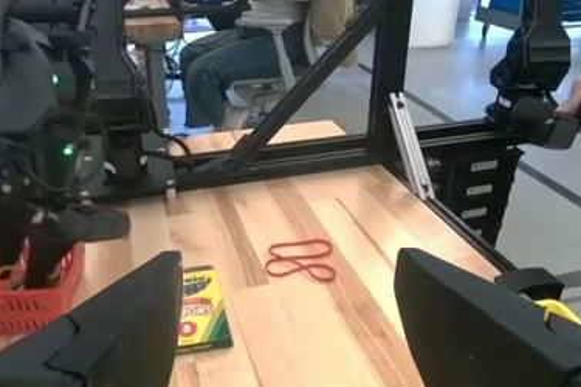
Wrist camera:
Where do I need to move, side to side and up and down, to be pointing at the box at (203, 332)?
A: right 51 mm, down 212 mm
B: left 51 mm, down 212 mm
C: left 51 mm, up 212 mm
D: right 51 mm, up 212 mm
B
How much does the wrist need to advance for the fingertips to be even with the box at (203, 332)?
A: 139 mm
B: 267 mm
B
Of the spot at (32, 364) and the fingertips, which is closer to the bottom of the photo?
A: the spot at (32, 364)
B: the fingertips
A
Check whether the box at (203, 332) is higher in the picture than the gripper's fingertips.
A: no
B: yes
A
